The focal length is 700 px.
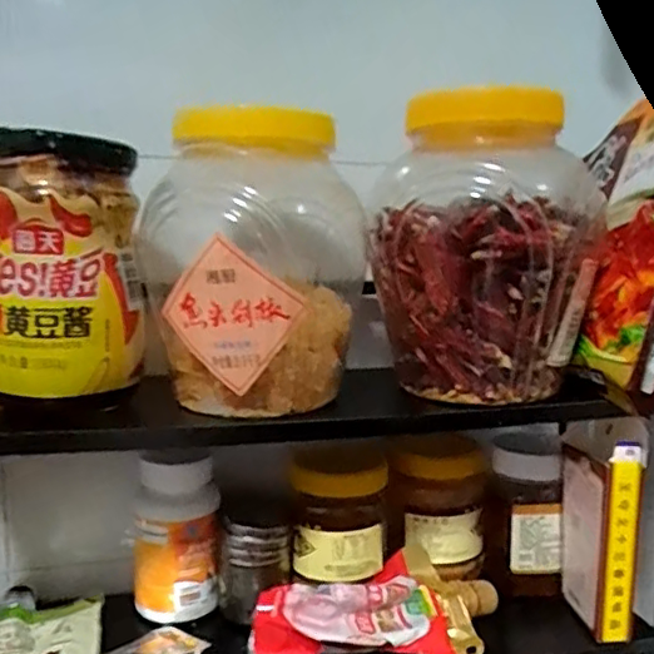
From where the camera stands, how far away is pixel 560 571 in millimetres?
514

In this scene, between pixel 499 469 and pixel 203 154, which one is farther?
pixel 499 469

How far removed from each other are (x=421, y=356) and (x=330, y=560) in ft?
0.540

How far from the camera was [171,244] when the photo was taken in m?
0.430

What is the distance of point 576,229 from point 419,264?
93 millimetres

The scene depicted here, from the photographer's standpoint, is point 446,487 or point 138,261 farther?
point 446,487

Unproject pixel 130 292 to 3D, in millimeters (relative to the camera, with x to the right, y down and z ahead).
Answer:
(-118, -21, 419)

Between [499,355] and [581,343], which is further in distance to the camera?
[581,343]

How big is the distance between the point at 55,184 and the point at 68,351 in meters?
0.091

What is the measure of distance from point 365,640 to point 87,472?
22.1cm

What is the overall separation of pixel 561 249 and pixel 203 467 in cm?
27.9

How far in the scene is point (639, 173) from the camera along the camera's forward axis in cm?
45.8

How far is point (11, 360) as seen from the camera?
38.5cm

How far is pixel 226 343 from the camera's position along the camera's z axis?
384 mm

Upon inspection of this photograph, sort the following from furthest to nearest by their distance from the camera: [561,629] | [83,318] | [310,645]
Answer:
1. [561,629]
2. [310,645]
3. [83,318]

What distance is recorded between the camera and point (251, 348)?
0.384 meters

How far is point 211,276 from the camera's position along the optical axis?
1.225ft

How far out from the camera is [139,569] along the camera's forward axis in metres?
0.486

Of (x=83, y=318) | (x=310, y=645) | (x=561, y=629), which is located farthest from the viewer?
(x=561, y=629)

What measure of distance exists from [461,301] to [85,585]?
1.197ft

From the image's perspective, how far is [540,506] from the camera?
50.6cm

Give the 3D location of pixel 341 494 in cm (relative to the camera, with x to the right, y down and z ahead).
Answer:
(1.0, 11.8, 49.2)

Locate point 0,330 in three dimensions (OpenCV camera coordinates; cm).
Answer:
(-17.8, 0.2, 38.1)
